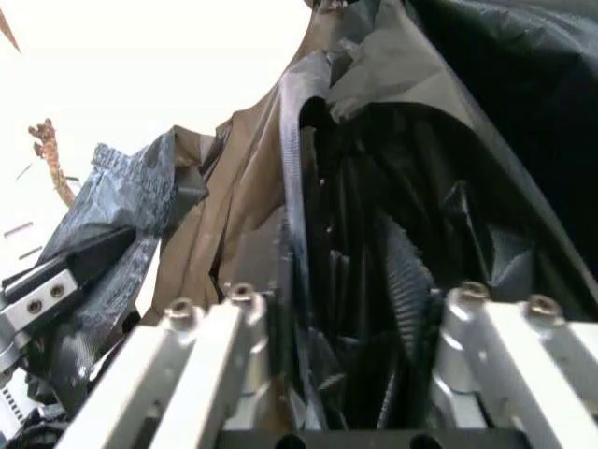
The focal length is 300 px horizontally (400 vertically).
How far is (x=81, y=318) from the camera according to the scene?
158 millimetres

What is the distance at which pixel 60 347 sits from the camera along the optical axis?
15.2 centimetres

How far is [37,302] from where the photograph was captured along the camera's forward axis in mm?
145

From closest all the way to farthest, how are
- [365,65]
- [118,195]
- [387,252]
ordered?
1. [387,252]
2. [365,65]
3. [118,195]

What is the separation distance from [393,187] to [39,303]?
0.560 ft

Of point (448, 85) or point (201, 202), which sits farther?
point (201, 202)

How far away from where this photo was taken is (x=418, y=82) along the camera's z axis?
4.75 inches

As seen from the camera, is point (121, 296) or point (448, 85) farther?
point (121, 296)

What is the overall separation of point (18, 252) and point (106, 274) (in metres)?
1.069

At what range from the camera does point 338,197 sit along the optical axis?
0.392ft

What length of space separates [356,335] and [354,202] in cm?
3.7

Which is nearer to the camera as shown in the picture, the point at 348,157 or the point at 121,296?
the point at 348,157

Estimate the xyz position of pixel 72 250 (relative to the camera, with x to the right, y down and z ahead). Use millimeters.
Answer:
(-119, 9, 159)

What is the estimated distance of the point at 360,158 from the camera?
124mm

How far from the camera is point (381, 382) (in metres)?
0.100

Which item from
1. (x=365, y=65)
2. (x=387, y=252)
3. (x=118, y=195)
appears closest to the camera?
(x=387, y=252)

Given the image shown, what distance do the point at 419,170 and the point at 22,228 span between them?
48.28 inches

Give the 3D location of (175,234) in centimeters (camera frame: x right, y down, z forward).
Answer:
(-7.6, 0.4, 19.0)

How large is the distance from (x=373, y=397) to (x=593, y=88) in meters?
0.142

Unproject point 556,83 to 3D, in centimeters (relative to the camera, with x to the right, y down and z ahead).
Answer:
(13.0, -5.3, 14.9)

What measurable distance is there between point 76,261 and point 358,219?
0.480 feet

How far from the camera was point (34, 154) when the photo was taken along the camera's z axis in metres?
0.985

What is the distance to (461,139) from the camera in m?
0.113
